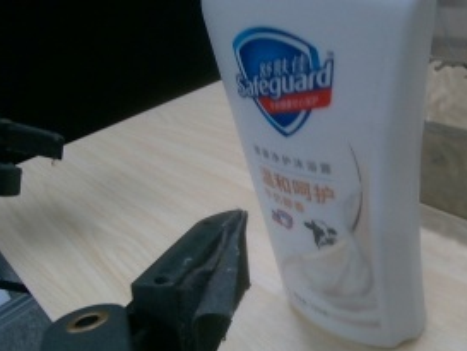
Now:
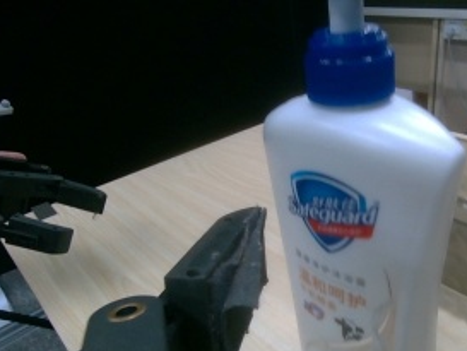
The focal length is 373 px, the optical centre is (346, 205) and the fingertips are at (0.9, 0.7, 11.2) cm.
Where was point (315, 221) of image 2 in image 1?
[266, 98]
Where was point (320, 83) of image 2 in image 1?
out of view
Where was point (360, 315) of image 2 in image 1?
[330, 212]
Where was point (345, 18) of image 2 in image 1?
out of view
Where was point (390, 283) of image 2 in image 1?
[358, 162]
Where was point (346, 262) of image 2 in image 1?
[306, 145]
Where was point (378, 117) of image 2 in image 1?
out of view
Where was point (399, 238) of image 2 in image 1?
[361, 98]
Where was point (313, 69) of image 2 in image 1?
out of view
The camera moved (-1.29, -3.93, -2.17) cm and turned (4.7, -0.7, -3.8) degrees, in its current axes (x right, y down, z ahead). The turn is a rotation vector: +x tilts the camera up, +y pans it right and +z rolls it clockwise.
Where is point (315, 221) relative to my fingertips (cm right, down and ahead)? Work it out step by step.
In image 1: (266, 98)
Lens distortion: small
Corrected for the turn = (266, 98) rotated by (-4.7, 0.7, 3.8) degrees = (278, 126)
Parallax in y = 126 - 221 = -95 px
Pixels from centre = 126 - 205 = -79 px
Depth = (focal length * move down - pixels from centre * move ahead) / parallax = (373 * (-3.93) - (-79) * (-2.17)) / (-95) = (-1465.89 - 171.43) / (-95) = -1637.32 / (-95) = 17.2 cm
Right of the camera = (x - centre x) * depth / focal length = (315 - 346) * 17.2 / 373 = -1.4 cm
Down from the camera = (y - centre y) * depth / focal length = (221 - 205) * 17.2 / 373 = 0.7 cm
From the fingertips = (right, down, depth) - fingertips = (-1.4, 0.7, 17.2) - (0.9, 0.7, 11.2) = (-2.3, 0.0, 6.0) cm
Between the fingers? no
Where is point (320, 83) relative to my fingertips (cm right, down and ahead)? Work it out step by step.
In image 1: out of view, so can't triangulate
Estimated depth ~ 14.1 cm
Right of the camera = (x - centre x) * depth / focal length = (320 - 346) * 14.1 / 373 = -1.0 cm
Down from the camera = (y - centre y) * depth / focal length = (83 - 205) * 14.1 / 373 = -4.6 cm
From the fingertips = (right, down, depth) - fingertips = (-1.0, -4.6, 14.1) - (0.9, 0.7, 11.2) = (-1.9, -5.3, 2.9) cm
Between the fingers? no
